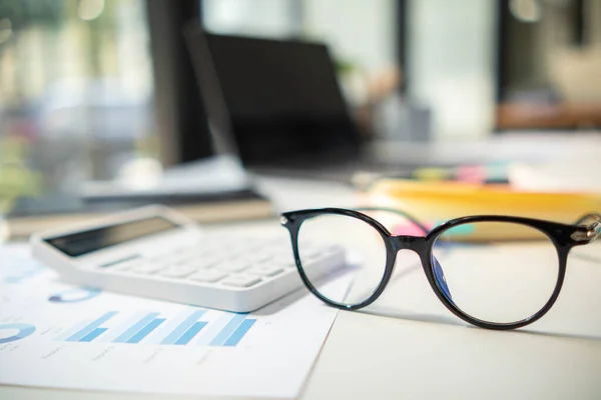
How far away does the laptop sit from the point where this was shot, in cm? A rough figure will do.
79 cm
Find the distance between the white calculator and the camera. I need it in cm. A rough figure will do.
39 cm
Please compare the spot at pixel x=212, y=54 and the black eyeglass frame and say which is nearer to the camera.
The black eyeglass frame
